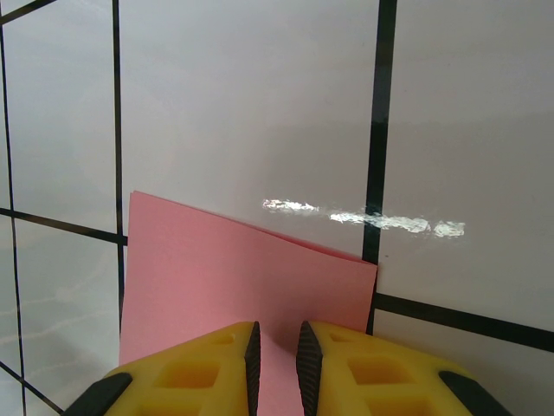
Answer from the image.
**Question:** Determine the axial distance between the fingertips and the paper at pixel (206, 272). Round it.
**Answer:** Roughly 2 cm.

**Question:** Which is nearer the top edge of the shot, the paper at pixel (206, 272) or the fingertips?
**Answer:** The paper at pixel (206, 272) is nearer the top of the shot than the fingertips.

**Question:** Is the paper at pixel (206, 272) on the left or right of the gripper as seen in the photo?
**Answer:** Easy: left.

